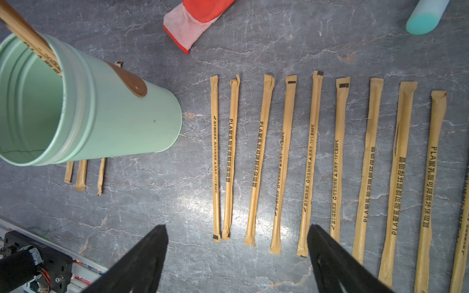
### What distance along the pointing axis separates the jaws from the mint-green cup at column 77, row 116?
Roughly 0.061 meters

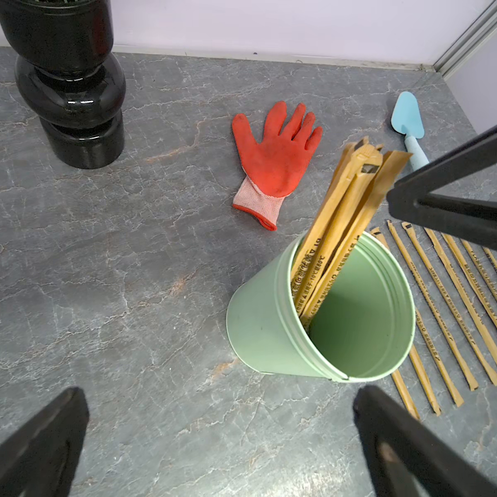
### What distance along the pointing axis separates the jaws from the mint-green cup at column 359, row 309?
Roughly 0.139 meters

